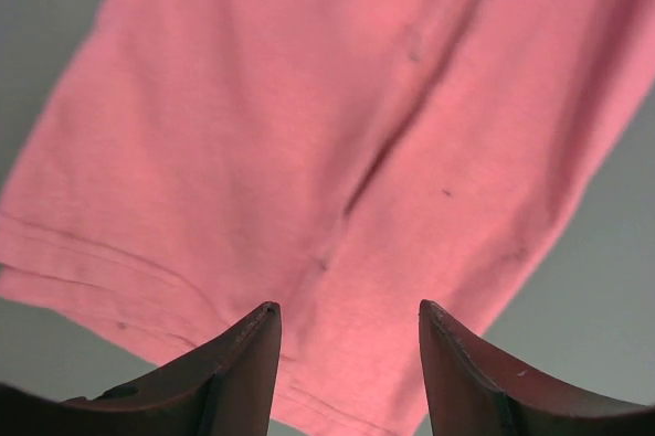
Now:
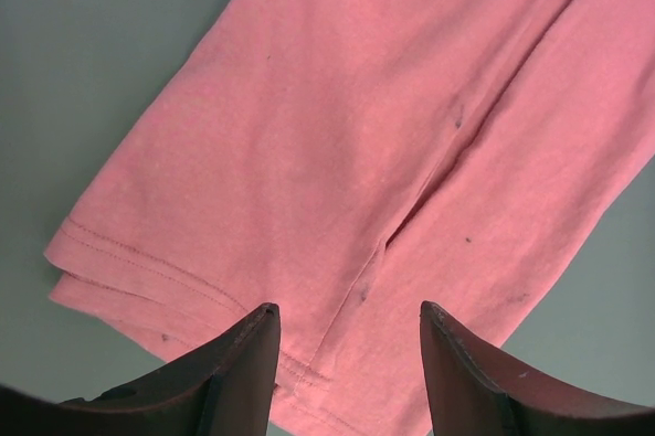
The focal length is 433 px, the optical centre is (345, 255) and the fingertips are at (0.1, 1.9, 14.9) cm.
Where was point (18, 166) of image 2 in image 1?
out of view
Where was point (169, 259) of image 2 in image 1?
[111, 242]
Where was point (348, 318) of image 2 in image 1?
[307, 290]
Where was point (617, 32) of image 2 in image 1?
out of view
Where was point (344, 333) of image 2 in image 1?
[304, 307]
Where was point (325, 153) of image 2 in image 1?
[258, 110]
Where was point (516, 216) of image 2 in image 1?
[503, 161]
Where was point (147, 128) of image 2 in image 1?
[59, 107]
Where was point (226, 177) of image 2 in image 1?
[153, 148]
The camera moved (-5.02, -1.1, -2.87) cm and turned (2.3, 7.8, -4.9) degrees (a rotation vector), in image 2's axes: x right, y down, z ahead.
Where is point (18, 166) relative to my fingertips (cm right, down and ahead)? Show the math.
In image 1: out of view, so can't triangulate
Depth ≈ 19.4 cm
Right of the camera ≈ -14.9 cm
Down from the camera ≈ -4.1 cm
From the fingertips = (right, down, depth) - fingertips = (-14.9, -4.1, 19.4) - (0.1, 1.9, 14.9) = (-15.0, -6.0, 4.5) cm
Between the fingers? no
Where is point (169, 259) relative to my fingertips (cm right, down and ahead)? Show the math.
In image 1: (111, 242)
Lens distortion: small
Corrected for the turn = (111, 242) rotated by (-2.3, -7.8, 4.9) degrees = (30, 235)
Parallax in x = 30 - 169 = -139 px
Pixels from centre = 30 - 345 = -315 px
Depth = (focal length * move right - pixels from centre * move ahead) / parallax = (433 * (-5.02) - (-315) * (-2.87)) / (-139) = (-2173.66 - 904.05) / (-139) = -3077.71 / (-139) = 22.1 cm
Right of the camera = (x - centre x) * depth / focal length = (169 - 345) * 22.1 / 433 = -9.0 cm
Down from the camera = (y - centre y) * depth / focal length = (259 - 255) * 22.1 / 433 = 0.2 cm
From the fingertips = (right, down, depth) - fingertips = (-9.0, 0.2, 22.1) - (0.1, 1.9, 14.9) = (-9.1, -1.7, 7.2) cm
Between the fingers? no
